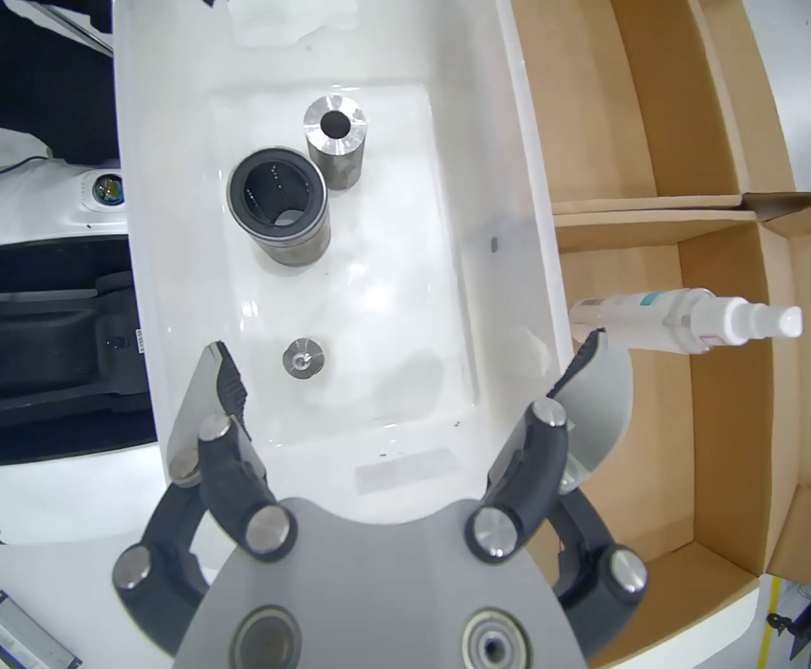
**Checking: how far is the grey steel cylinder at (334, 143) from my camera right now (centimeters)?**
18.1 cm

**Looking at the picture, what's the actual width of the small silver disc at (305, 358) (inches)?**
1.0 in

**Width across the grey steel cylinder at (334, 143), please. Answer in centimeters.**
3.4 cm

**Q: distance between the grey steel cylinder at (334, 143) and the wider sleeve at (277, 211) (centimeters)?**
6.4 cm

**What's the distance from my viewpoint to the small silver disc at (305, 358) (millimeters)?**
187 mm

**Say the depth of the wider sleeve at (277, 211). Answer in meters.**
0.213 m

